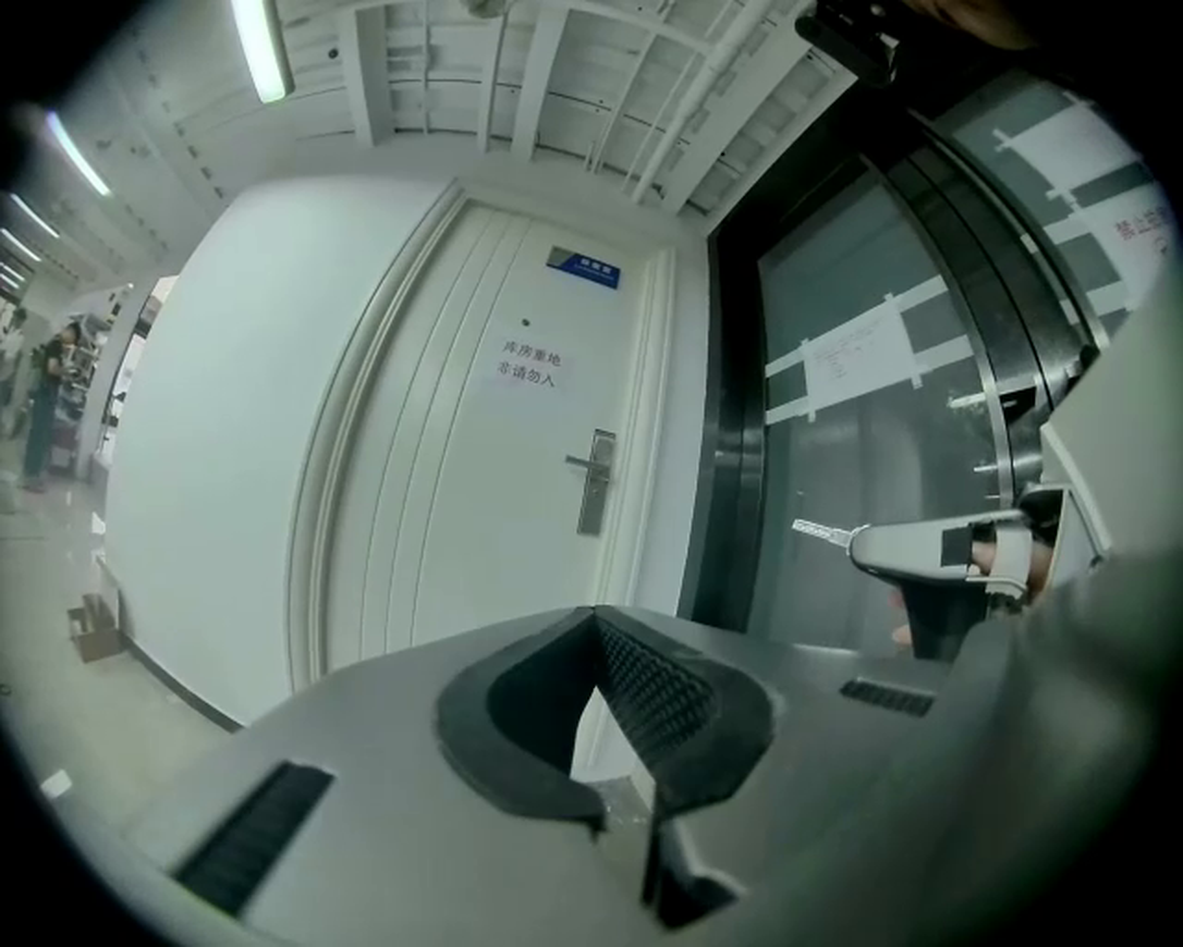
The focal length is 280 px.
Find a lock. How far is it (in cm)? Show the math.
Pixel: (592, 483)
Edge pixels: (577, 533), (594, 433)
Size in pixels = √((594 - 577)² + (533 - 433)²) = 101 px
Physical size ≈ 32.2 cm
Depth = focal length · physical size / size in pixels = 280 · 32.2 / 101 = 89.3 cm
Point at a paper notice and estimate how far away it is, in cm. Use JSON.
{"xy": [527, 363], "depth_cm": 86.5}
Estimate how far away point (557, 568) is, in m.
0.81
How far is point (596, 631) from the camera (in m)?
0.10
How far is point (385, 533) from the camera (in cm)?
68.9
